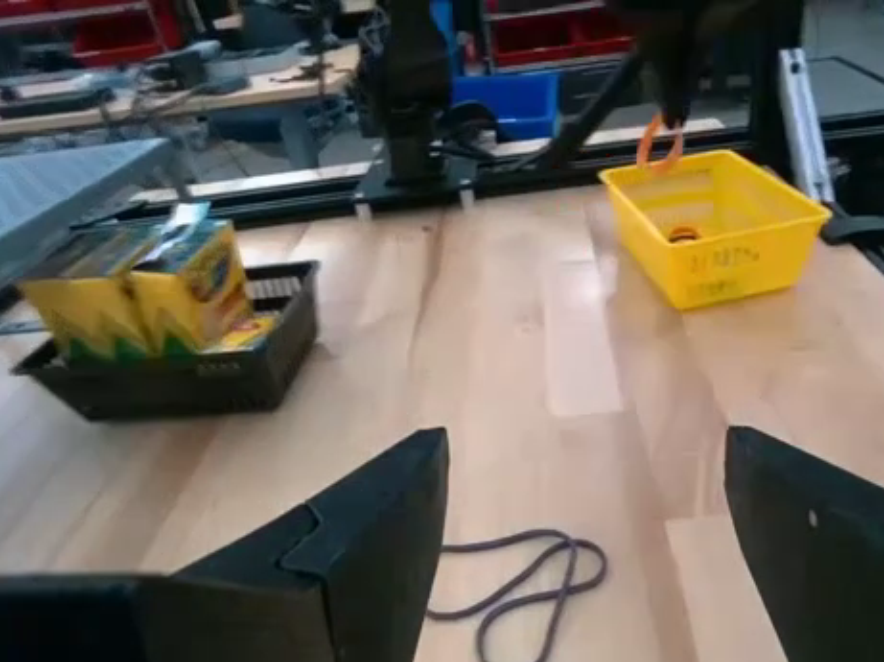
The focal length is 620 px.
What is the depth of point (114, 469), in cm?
35.7
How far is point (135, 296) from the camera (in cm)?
35.1
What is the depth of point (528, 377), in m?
0.384
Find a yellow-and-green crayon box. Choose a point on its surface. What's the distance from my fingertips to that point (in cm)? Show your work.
Where the fingertips would meet: at (591, 459), depth ≈ 11.0 cm
Yellow-and-green crayon box: at (190, 284), depth ≈ 34.8 cm
Ahead = object depth − fingertip depth = 34.8 − 11.0 = 23.8 cm
Right of the fingertips ≈ -20.4 cm
Down from the fingertips ≈ -5.6 cm
Straight-line distance = √(ahead² + right² + down²) = √(23.8² + (-20.4)² + (-5.6)²) = 31.8 cm
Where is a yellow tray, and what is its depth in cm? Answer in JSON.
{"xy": [710, 219], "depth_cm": 52.8}
